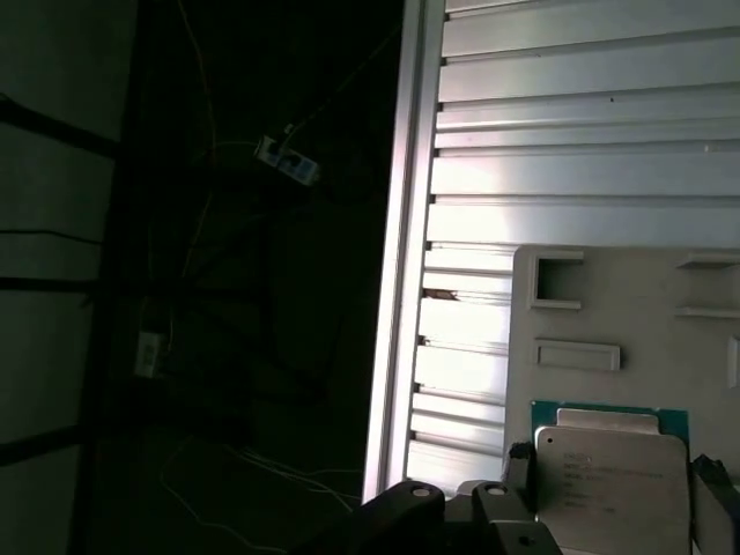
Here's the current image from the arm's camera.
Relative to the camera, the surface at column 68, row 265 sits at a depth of 1.46 metres.
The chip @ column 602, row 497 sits 0.15 metres from the camera.
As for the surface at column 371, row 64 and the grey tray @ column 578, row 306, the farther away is the surface at column 371, row 64.
